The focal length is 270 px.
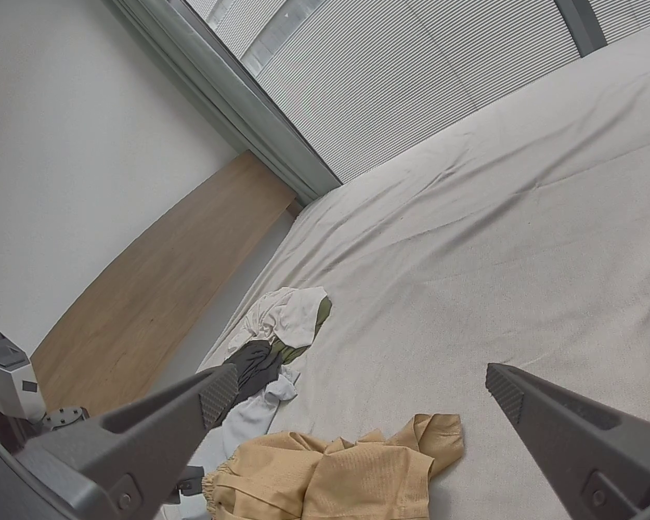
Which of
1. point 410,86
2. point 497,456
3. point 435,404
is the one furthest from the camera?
point 410,86

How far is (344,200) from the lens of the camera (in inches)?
44.54

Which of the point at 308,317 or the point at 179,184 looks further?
the point at 179,184

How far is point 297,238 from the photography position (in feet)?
3.934

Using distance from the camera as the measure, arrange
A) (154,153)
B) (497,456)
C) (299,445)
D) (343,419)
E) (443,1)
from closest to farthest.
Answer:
1. (497,456)
2. (299,445)
3. (343,419)
4. (443,1)
5. (154,153)

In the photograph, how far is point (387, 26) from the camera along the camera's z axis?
33.31 inches

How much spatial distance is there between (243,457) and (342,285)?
41.5cm

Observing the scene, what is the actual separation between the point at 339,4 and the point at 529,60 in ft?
2.710

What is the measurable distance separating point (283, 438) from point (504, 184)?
22.89 inches

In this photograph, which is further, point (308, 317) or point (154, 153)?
point (154, 153)

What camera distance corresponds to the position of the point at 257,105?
3.986ft

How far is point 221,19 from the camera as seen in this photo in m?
1.078

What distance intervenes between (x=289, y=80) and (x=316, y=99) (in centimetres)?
17.3

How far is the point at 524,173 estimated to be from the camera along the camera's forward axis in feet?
1.371

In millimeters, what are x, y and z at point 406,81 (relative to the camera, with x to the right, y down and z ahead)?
(337, -768, 976)

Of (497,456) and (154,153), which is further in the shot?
(154,153)

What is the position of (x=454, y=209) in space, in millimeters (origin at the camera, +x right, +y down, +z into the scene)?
(270, -103, 519)

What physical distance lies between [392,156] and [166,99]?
1.289 m

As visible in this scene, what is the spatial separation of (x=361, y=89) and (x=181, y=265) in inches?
43.07

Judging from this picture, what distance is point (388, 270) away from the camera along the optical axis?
1.808 feet

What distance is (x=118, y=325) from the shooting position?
2.770 feet

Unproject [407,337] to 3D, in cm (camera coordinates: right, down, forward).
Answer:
(12.4, 12.0, 39.7)

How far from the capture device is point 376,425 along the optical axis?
32.7 cm
